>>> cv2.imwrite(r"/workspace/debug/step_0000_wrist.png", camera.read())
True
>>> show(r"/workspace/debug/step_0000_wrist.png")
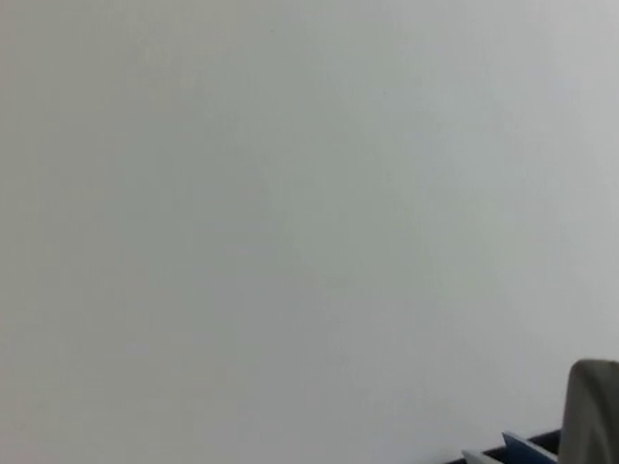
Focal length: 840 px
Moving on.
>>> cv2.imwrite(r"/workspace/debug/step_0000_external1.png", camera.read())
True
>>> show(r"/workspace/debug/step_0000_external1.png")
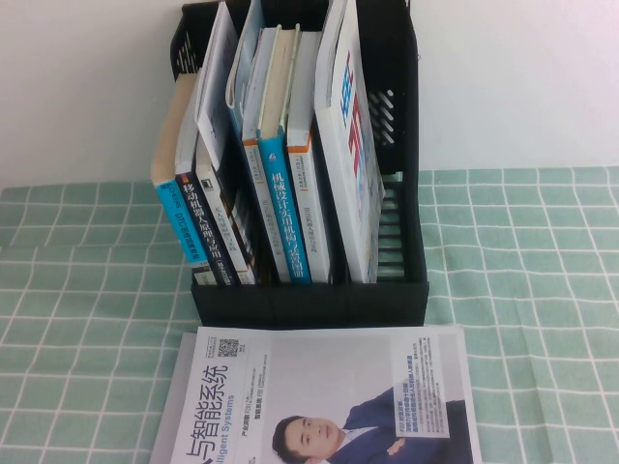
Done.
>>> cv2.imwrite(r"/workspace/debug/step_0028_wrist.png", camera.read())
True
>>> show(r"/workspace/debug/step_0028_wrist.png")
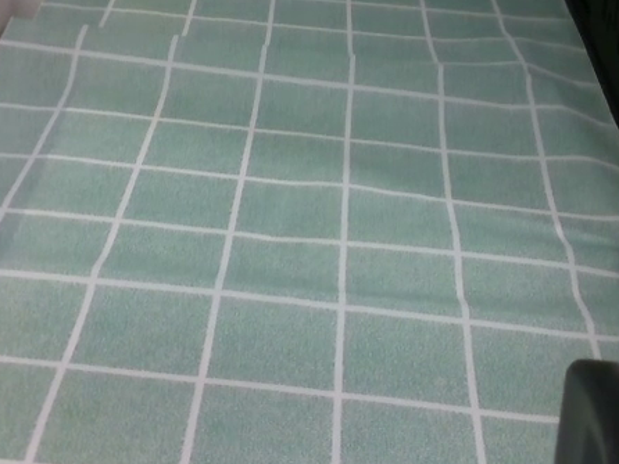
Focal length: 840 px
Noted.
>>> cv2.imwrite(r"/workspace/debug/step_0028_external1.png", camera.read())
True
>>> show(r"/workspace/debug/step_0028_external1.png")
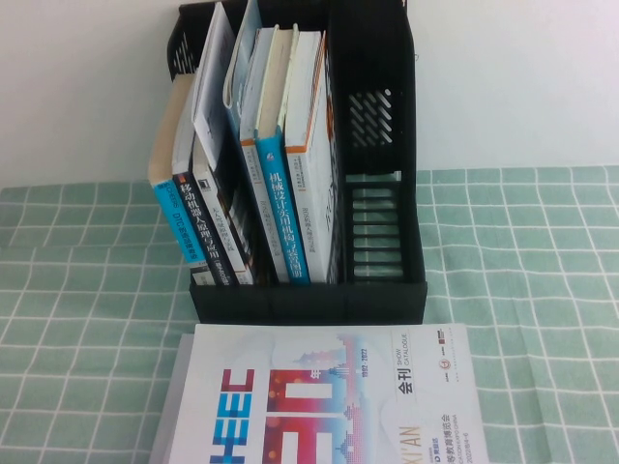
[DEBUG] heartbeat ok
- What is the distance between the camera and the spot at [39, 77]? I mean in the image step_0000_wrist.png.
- The spot at [39, 77] sits about 51.2 cm away.
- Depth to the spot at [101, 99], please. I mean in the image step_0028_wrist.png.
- 46.3 cm from the camera.
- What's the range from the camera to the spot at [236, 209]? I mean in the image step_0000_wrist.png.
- 53.1 cm or so.
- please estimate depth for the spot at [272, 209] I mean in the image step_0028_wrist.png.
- Roughly 40.1 cm from the viewpoint.
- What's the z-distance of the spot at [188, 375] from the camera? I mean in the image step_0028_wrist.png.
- Maybe 32.0 cm.
